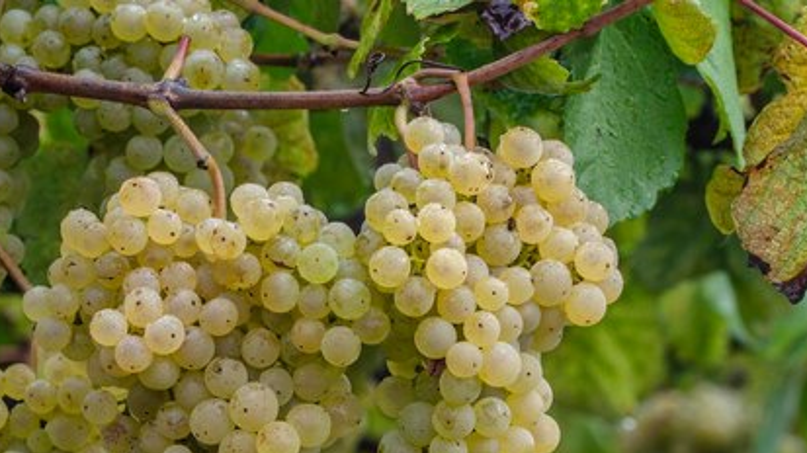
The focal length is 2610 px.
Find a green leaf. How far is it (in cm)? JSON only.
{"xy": [628, 120], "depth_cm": 89.8}
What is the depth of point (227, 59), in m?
0.892
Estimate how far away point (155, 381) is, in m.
0.810
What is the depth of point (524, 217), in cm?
80.8
